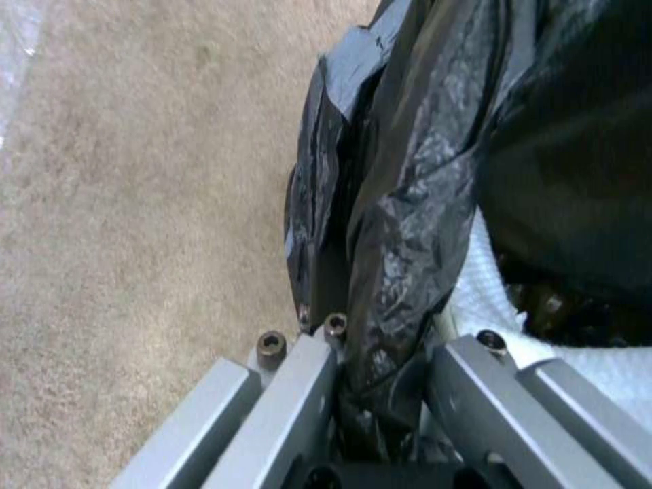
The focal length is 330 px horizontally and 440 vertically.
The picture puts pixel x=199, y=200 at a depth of 0.32 m.
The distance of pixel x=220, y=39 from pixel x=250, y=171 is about 0.10 m.
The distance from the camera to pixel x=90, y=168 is 0.29 m.
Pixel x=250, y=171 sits 0.33 m from the camera.
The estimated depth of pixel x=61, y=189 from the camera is 0.29 m.
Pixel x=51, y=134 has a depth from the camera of 0.28 m.
